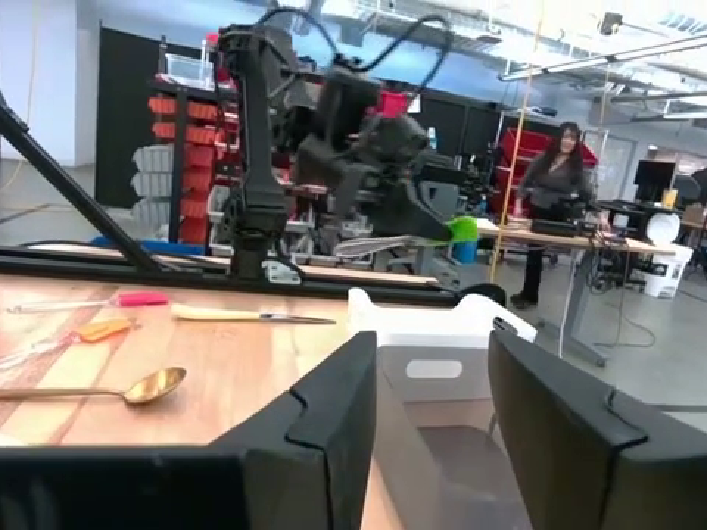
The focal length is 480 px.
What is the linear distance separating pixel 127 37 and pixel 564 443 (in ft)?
15.564

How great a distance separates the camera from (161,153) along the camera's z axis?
2.666 m

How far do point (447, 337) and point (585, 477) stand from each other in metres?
0.385

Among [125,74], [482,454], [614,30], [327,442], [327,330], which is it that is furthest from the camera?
[614,30]

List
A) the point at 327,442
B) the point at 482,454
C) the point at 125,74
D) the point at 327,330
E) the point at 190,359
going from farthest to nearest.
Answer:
the point at 125,74 → the point at 327,330 → the point at 190,359 → the point at 482,454 → the point at 327,442

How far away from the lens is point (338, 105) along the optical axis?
507 millimetres

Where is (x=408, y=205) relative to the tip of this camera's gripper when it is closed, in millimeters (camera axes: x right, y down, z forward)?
(38, -79, 368)

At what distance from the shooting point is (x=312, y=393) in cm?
7.3

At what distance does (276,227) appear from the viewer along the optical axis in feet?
2.416

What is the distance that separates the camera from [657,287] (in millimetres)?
4081

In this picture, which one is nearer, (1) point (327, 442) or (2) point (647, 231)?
(1) point (327, 442)

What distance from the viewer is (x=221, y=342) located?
0.562 metres

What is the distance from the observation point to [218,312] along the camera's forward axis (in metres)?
0.622

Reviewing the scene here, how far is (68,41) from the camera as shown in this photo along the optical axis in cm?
427.5

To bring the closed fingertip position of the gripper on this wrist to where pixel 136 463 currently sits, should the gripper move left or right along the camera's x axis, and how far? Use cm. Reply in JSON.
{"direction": "left", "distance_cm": 3.4}

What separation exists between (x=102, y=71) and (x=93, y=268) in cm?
408.6

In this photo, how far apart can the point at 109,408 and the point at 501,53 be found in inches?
206.68

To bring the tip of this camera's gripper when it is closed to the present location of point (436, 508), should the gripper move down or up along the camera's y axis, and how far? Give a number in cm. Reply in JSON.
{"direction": "down", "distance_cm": 11.8}

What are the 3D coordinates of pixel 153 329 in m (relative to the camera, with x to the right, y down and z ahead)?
(-0.230, 0.074, 0.568)

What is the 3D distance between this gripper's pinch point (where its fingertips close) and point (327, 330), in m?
0.537

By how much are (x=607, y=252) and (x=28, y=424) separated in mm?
2911

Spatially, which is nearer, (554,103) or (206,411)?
(206,411)

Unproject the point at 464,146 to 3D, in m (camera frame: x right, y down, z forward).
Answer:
(1.047, -1.112, 4.419)

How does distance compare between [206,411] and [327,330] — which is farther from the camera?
[327,330]

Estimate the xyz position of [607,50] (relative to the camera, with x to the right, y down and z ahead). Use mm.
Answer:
(2623, -2214, 4738)

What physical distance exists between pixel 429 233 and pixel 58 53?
4.951m

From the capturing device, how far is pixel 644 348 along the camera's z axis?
10.301 feet
